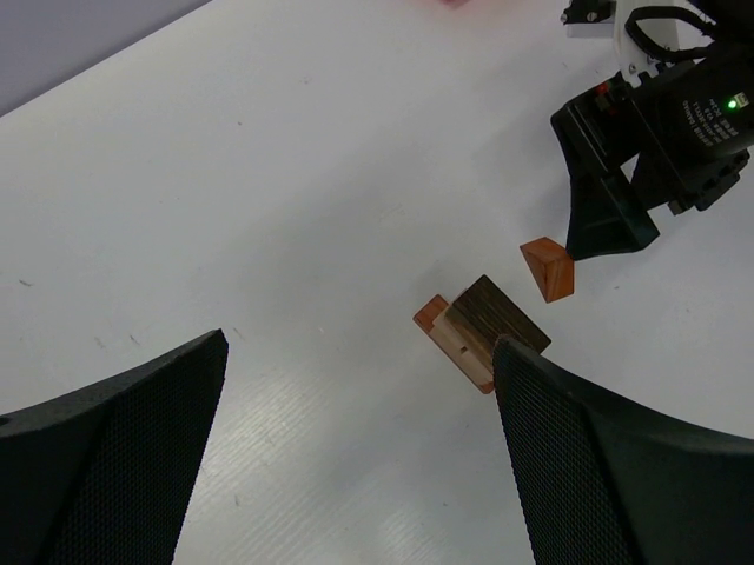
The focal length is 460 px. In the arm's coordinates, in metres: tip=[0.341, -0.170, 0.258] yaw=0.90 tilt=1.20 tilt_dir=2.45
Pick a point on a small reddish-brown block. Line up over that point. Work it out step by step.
Small reddish-brown block: at (548, 259)
Where the gripper would land: (357, 399)
Error right in the picture: about 0.164 m
Error up in the picture: about 0.119 m
Picture right, in the arm's axes = (cos(yaw), sin(yaw)) = (cos(0.90), sin(0.90)) = (0.622, 0.783)
Picture up, in the arm's axes = (-sin(yaw), cos(yaw)) = (-0.783, 0.622)
Move = error right * picture right + error up * picture up = 0.164 * (0.622, 0.783) + 0.119 * (-0.783, 0.622) = (0.009, 0.202) m
New position = tip + move = (0.341, -0.170) + (0.009, 0.202) = (0.350, 0.032) m
Distance to move = sqrt(0.009^2 + 0.202^2) = 0.202 m
Lined up to begin with (within 0.02 m)? 0.202 >= 0.02, so no
